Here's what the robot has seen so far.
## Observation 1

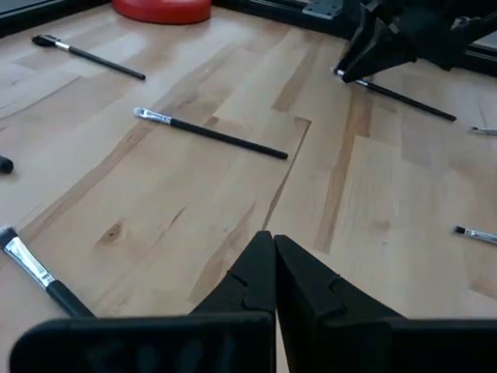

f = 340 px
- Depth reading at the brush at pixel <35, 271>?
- 17.2cm
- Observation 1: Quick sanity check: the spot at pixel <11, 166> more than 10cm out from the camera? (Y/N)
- Y
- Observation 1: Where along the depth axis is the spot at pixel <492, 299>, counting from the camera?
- 20.4cm
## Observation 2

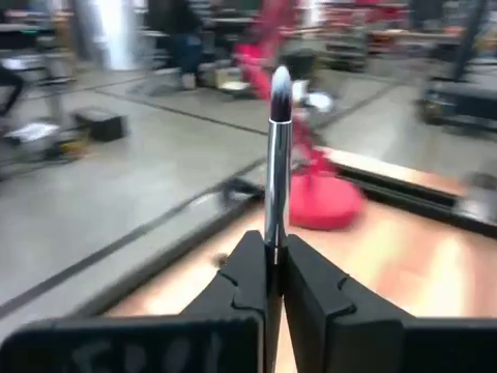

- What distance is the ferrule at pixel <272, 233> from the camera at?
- 9.7cm
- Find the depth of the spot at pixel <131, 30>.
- 495.9cm
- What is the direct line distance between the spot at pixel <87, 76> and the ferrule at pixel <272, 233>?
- 572.0cm
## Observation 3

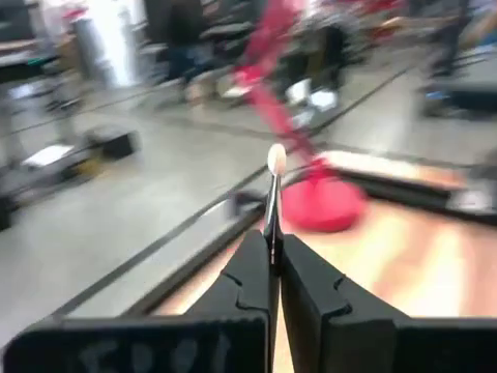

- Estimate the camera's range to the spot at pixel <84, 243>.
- 196.6cm
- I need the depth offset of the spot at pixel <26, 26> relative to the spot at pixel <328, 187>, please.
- 200.2cm
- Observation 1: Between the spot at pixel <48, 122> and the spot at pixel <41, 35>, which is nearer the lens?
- the spot at pixel <48, 122>
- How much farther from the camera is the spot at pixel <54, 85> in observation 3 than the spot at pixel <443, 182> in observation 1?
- 279.8cm
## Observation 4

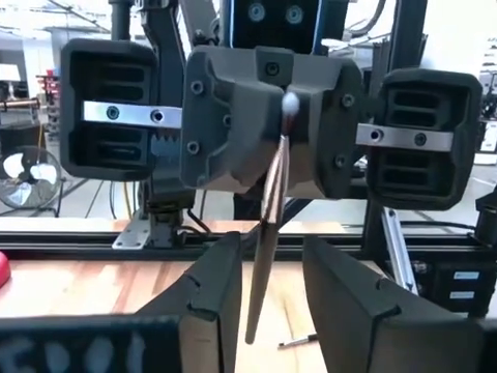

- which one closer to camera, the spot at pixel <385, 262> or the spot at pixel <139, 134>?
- the spot at pixel <139, 134>
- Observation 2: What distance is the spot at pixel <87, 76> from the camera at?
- 500.5cm
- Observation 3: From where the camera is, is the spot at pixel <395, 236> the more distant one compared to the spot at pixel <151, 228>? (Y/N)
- N
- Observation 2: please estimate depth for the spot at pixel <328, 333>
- 6.0cm
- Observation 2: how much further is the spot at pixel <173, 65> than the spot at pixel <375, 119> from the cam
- 87.4cm
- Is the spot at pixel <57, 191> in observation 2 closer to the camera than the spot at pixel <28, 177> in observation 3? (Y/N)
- Y
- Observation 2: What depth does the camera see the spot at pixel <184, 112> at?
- 383.0cm
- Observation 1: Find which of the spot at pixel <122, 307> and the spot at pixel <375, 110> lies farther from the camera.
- the spot at pixel <375, 110>
